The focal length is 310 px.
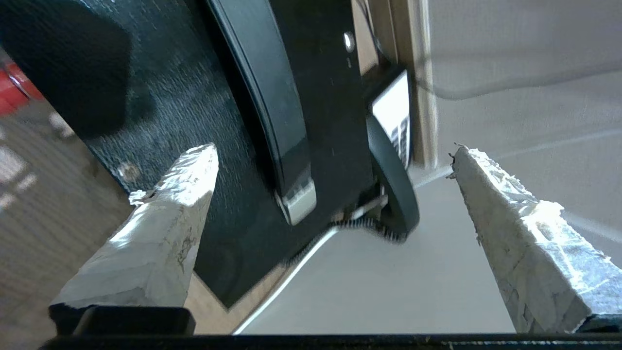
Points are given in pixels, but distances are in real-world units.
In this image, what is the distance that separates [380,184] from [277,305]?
0.808 ft

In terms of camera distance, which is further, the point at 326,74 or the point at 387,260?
the point at 387,260

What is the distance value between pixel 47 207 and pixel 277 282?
0.326m

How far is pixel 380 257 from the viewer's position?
0.468 metres

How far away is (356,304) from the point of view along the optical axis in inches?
17.29

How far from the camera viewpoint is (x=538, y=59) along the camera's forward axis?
0.321 meters

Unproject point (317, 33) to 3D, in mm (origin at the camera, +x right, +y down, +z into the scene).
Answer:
(3, -83, 180)

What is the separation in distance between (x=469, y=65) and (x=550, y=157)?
0.157 metres

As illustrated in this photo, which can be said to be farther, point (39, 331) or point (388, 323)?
point (388, 323)

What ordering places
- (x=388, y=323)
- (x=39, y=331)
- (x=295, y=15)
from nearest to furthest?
(x=295, y=15) → (x=39, y=331) → (x=388, y=323)

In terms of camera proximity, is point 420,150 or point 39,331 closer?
point 39,331

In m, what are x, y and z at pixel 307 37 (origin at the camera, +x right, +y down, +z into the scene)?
(-0.003, -0.078, 0.176)

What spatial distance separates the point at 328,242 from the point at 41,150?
383mm

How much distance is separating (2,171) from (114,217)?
0.090 meters

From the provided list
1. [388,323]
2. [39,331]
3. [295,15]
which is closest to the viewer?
[295,15]

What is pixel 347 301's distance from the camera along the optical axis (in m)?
0.446

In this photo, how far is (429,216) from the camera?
0.482 m

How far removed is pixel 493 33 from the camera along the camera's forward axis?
0.334 metres

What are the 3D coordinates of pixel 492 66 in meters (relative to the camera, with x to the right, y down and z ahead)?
(0.210, -0.128, 0.361)

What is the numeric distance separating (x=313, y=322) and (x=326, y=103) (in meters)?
0.349

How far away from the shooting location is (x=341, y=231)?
1.692 feet

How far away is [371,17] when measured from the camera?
0.413 m

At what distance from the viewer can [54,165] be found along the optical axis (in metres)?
0.251
